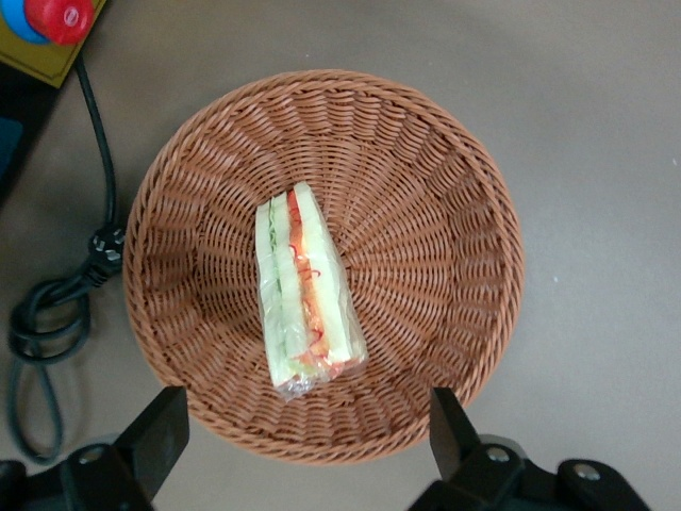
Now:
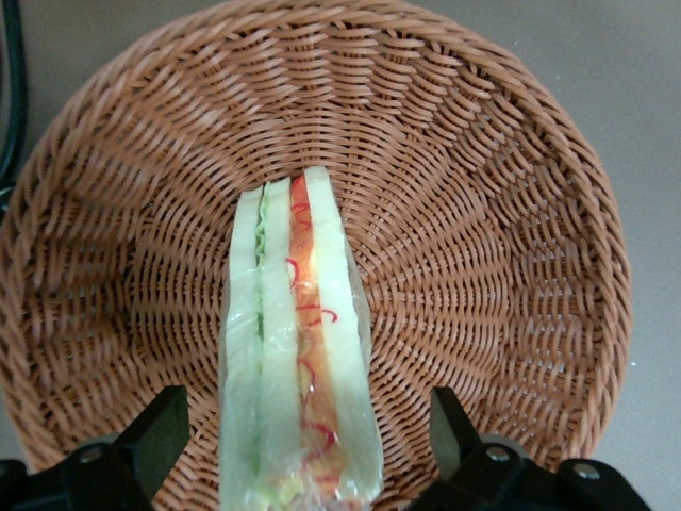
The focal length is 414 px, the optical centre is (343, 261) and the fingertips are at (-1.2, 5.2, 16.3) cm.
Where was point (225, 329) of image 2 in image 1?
[259, 290]
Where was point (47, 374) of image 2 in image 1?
[162, 336]
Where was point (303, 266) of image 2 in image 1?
[299, 247]
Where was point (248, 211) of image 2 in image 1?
[263, 218]
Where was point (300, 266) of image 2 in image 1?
[297, 248]
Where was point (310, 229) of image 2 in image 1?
[300, 224]
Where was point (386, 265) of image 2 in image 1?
[359, 238]
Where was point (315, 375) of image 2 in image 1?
[310, 305]
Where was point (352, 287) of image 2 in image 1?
[328, 255]
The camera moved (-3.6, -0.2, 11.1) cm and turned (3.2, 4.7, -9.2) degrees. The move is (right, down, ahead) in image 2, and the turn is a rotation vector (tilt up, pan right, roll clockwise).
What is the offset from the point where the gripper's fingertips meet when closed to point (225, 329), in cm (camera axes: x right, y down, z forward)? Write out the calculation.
Same point in image 1: (259, 290)
Lens distortion: small
With the camera's turn undone = (259, 290) rotated by (-3.2, -4.7, 9.2) degrees = (217, 297)
Parallax in y = 297 - 329 = -32 px
Pixels from centre = 297 - 261 = 36 px
Depth = (focal length · move down - pixels from centre · move ahead) / parallax = (414 · (-0.2) - 36 · 11.1) / (-32) = (-82.8 - 399.6) / (-32) = -482.4 / (-32) = 15.1 cm
Right of the camera = (x - centre x) · depth / focal length = (225 - 343) · 15.1 / 414 = -4.3 cm
Down from the camera = (y - centre y) · depth / focal length = (329 - 261) · 15.1 / 414 = 2.5 cm
From the fingertips = (right, down, depth) - fingertips = (-4.3, 2.5, 15.1) - (-1.2, 5.2, 16.3) = (-3.1, -2.7, -1.2) cm
Would the fingertips close on that exact spot? no
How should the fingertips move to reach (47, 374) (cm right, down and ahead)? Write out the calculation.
Same point in image 1: (162, 336)
Lens distortion: small
With the camera's turn undone = (162, 336) rotated by (-3.2, -4.7, 9.2) degrees = (106, 329)
Parallax in x = 106 - 47 = 59 px
Pixels from centre = 106 - 343 = -237 px
Depth = (focal length · move right - pixels from centre · move ahead) / parallax = (414 · (-3.6) - (-237) · 11.1) / 59 = (-1490.4 - (-2630.7)) / 59 = 1140.3 / 59 = 19.3 cm
Right of the camera = (x - centre x) · depth / focal length = (47 - 343) · 19.3 / 414 = -13.8 cm
Down from the camera = (y - centre y) · depth / focal length = (374 - 261) · 19.3 / 414 = 5.3 cm
From the fingertips = (right, down, depth) - fingertips = (-13.8, 5.3, 19.3) - (-1.2, 5.2, 16.3) = (-12.6, 0.1, 3.0) cm
Would the fingertips close on that exact spot? no
